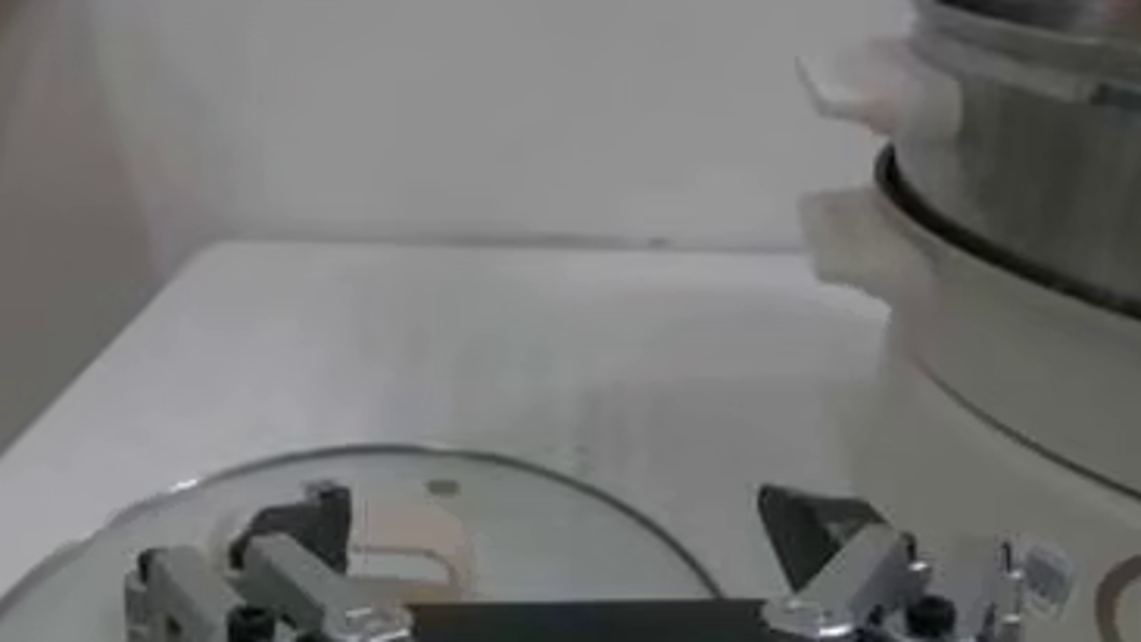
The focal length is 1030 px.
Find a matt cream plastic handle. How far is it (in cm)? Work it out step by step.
Location: (880, 88)
Edges: (805, 90), (958, 90)
Size in the image = 958 − 805 = 153 px
Real size ≈ 4.8 cm
Distance from the camera = focal length × real size ÷ size in the image = 1030 × 4.8 ÷ 153 = 32.3 cm
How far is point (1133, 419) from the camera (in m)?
0.29
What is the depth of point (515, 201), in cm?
72.8
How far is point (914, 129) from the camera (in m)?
0.33
